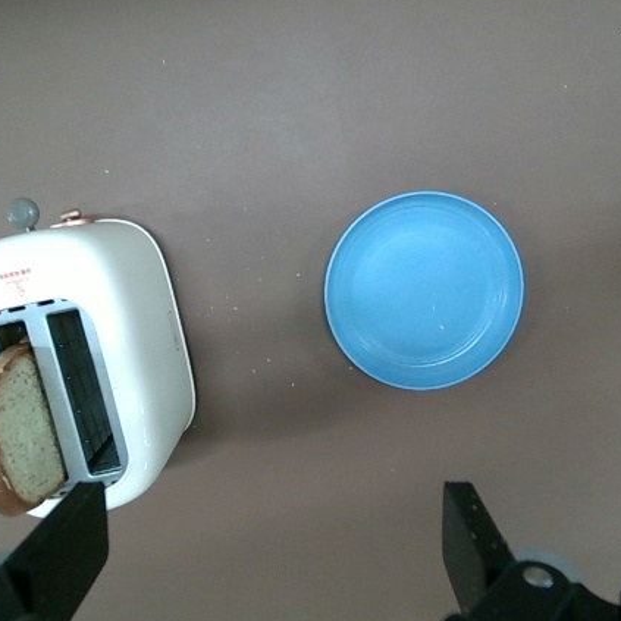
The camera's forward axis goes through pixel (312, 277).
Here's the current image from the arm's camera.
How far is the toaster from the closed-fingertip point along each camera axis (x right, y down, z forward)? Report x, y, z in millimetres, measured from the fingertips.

-128, -31, 275

